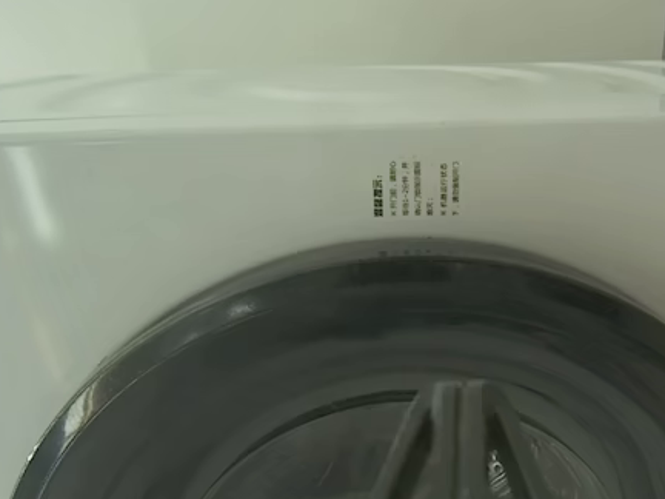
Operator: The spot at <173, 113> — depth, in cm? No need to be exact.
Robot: 47
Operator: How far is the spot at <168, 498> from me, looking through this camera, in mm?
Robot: 457
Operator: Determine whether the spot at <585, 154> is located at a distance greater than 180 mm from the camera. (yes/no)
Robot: Yes.
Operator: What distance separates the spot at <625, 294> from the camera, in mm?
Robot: 416
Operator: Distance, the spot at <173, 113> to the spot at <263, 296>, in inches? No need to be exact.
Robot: 5
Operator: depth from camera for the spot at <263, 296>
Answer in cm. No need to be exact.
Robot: 41
